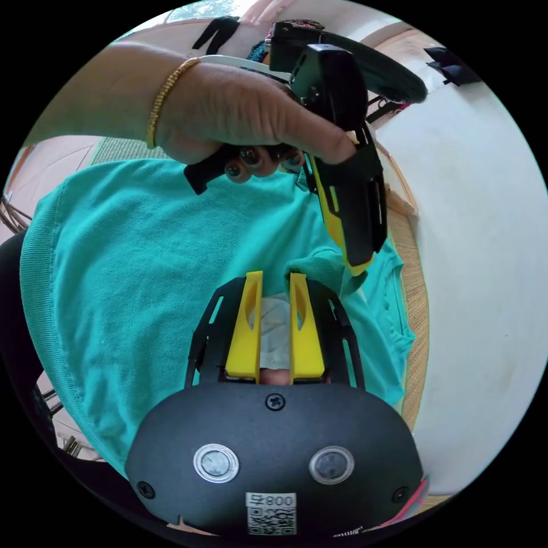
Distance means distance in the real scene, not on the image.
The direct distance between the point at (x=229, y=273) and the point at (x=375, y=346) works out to 12 in.
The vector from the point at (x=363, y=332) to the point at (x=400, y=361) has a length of 8 in.
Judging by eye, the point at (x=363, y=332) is 10 in from the camera.
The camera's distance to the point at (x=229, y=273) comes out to 7 in.
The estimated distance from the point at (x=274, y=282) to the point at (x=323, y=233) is 5 in.
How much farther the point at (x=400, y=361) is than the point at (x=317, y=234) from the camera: 2 in.
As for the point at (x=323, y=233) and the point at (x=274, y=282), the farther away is the point at (x=323, y=233).
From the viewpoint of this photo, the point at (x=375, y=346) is 10 in away.
